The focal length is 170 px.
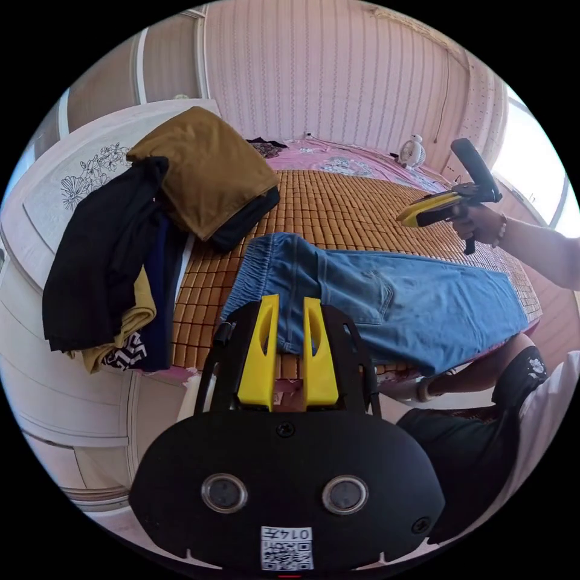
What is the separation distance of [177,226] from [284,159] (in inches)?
35.81

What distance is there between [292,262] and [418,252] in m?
0.41

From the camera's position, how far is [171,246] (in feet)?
1.06

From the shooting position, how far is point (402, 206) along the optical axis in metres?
0.59

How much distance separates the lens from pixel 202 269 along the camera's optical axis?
38.3 centimetres

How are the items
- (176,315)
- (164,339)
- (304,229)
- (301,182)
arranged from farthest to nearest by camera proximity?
(301,182) → (304,229) → (176,315) → (164,339)

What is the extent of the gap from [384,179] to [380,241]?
0.66 metres

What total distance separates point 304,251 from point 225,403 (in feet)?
1.04

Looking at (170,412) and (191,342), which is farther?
(170,412)

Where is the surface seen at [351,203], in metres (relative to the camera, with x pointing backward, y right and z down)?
(-0.550, 0.219, -0.338)

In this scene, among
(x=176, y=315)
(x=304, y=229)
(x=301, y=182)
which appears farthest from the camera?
(x=301, y=182)

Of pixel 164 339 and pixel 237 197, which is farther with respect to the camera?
pixel 237 197

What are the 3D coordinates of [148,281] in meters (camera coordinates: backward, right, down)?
(-0.225, -0.241, -0.024)

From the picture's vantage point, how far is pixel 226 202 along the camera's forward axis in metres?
0.32

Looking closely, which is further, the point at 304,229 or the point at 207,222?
the point at 304,229

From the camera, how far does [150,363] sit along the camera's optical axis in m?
0.21

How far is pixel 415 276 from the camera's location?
0.36 m

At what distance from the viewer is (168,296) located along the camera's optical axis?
292 millimetres

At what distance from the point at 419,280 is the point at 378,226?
0.23m

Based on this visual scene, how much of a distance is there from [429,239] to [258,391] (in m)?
0.70

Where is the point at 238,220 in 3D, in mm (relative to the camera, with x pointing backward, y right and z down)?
(-368, -126, -179)

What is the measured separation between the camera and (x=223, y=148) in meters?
0.30

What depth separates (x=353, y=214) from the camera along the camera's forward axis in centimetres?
50.9
